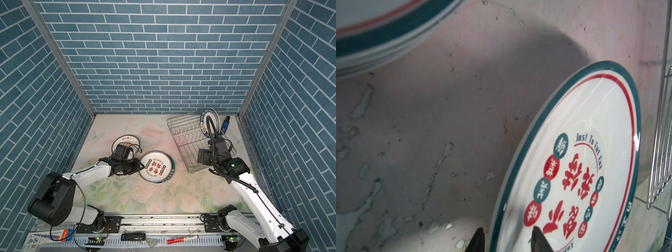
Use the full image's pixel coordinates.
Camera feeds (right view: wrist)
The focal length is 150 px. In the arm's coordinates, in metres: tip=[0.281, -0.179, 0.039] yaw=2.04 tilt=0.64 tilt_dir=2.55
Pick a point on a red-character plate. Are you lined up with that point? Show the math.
Red-character plate: pixel (578, 173)
Spot straight below the gripper: (504, 233)
Gap right in the picture ≈ 0.087 m
Gap up in the picture ≈ 0.017 m
Picture right, in the arm's axes = (cos(yaw), sin(yaw)) = (cos(2.04), sin(2.04)) = (-0.452, 0.892)
Picture up, in the arm's axes = (-sin(yaw), cos(yaw)) = (-0.892, -0.452)
Move = gap right × picture right + gap up × picture up = 0.087 × (-0.452, 0.892) + 0.017 × (-0.892, -0.452) = (-0.054, 0.070) m
Goal = tip + move = (0.281, -0.179) + (-0.054, 0.070) = (0.227, -0.109) m
Length of the move = √((-0.054)² + 0.070²) = 0.088 m
Lined up (within 0.02 m)? 0.088 ≥ 0.02, so no
